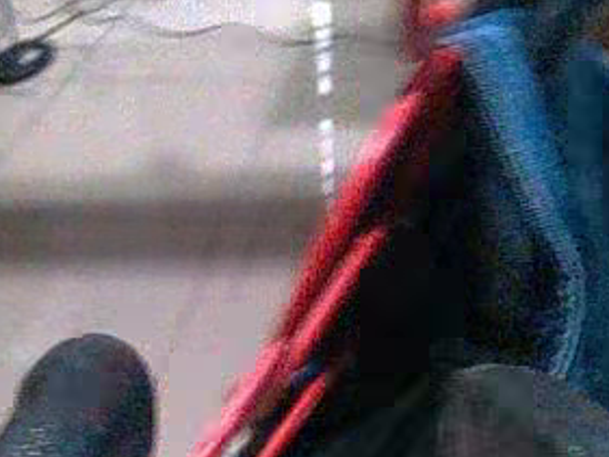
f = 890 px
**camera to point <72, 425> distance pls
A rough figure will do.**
74 mm

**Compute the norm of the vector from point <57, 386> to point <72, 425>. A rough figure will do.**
9 mm

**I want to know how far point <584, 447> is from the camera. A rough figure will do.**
74 mm

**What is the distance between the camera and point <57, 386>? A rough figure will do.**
82 mm

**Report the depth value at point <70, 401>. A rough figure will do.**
79 mm

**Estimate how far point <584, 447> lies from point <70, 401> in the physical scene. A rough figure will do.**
45 mm

